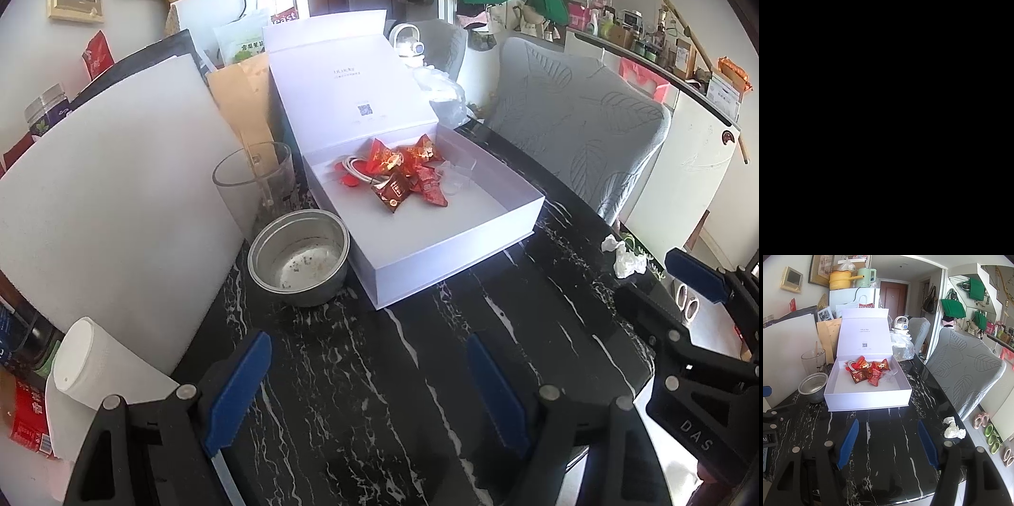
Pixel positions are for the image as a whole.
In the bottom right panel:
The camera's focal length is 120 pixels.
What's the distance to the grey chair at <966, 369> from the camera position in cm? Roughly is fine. 45 cm
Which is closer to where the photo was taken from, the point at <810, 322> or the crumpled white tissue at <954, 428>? the crumpled white tissue at <954, 428>
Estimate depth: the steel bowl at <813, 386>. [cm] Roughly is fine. 33 cm
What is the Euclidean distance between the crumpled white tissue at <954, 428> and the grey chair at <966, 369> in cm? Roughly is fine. 33 cm
